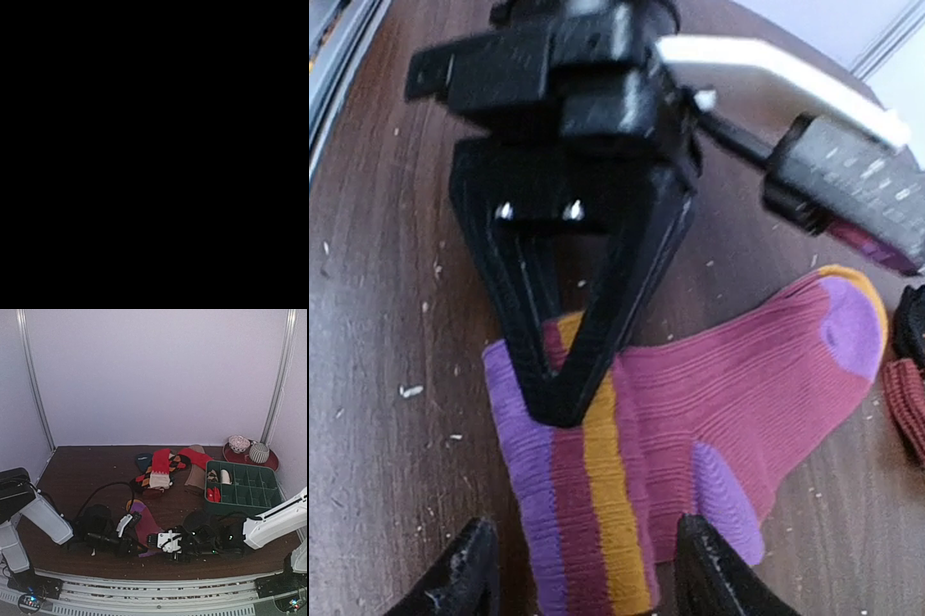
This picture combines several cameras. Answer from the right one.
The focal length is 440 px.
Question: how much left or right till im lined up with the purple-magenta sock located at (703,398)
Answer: Right by 4.8cm.

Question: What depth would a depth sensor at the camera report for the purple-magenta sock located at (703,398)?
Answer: 17.0cm.

